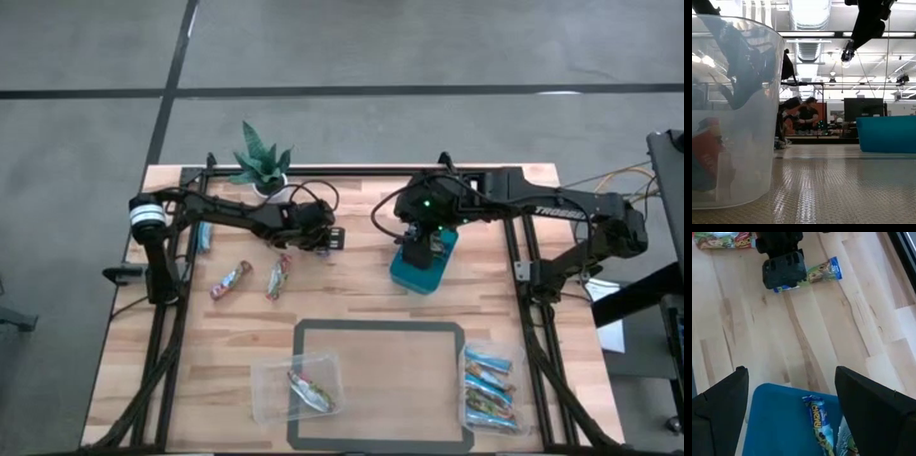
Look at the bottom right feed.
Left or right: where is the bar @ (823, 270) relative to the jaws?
Right.
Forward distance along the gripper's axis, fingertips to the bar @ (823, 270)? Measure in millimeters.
~290mm.
